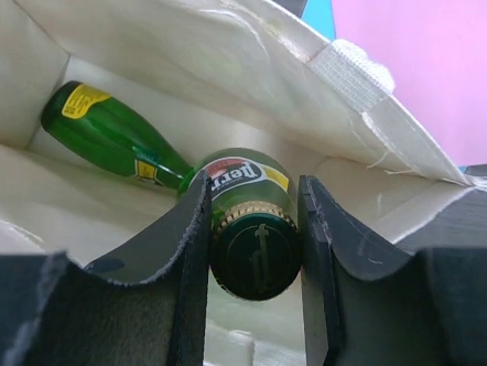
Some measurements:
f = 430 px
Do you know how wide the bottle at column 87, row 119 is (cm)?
Looks like 6.5 centimeters.
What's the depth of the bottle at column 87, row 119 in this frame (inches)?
About 16.4 inches.
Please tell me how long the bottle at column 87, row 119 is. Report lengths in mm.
It's 152 millimeters long.
